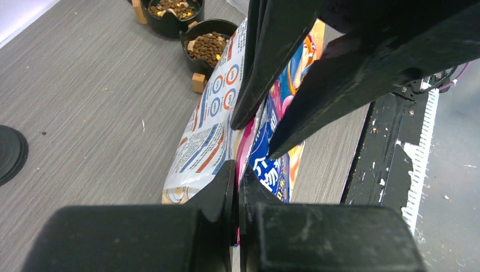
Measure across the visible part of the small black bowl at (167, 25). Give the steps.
True span ≈ 11.4 cm
Opposite edges: (146, 19), (202, 19)
Span in pixels = 202 - 146 = 56 px
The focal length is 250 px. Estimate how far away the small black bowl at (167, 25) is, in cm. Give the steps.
Depth = focal length · true span / span in pixels = 250 · 11.4 / 56 = 50.9 cm
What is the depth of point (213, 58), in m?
0.470
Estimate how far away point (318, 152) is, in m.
0.461
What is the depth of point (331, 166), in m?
0.453
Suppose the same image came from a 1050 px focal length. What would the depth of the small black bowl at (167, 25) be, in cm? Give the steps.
Depth = focal length · true span / span in pixels = 1050 · 11.4 / 56 = 213.8 cm
